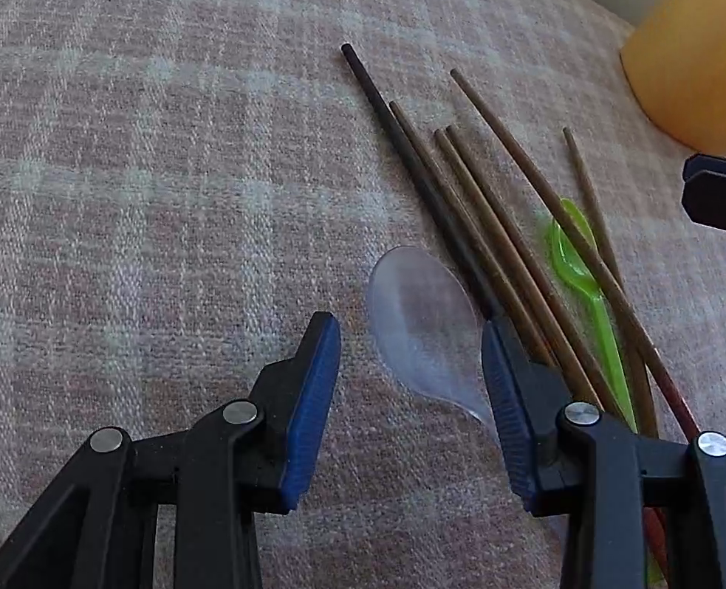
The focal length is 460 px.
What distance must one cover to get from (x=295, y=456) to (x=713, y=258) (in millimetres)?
276

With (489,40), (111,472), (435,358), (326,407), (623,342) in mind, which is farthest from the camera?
(489,40)

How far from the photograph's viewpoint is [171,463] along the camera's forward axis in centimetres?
7.7

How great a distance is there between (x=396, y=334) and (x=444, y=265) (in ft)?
0.103

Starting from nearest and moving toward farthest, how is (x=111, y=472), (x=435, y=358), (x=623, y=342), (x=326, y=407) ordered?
(x=111, y=472) < (x=326, y=407) < (x=435, y=358) < (x=623, y=342)

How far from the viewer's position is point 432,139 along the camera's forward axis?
0.169m

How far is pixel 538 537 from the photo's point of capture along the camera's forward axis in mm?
131

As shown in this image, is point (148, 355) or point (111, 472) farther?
point (148, 355)

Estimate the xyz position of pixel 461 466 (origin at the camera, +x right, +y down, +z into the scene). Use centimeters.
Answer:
(2.9, 5.4, 13.2)

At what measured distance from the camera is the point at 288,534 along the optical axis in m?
0.109

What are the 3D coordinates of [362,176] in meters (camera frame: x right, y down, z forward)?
(0.000, -0.040, 0.152)

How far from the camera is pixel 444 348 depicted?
0.468ft

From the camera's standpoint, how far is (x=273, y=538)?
0.107 meters

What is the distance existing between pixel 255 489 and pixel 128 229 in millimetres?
84

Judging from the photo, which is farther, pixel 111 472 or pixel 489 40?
pixel 489 40

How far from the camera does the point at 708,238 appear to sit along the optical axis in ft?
0.751

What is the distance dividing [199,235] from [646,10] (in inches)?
18.46

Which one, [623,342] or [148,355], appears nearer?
[148,355]

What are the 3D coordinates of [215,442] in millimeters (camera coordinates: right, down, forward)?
(-27, 27, 76)

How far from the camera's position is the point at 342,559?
0.111m

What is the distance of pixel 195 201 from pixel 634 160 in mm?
233

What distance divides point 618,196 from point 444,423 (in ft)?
0.506

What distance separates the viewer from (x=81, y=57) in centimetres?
12.5
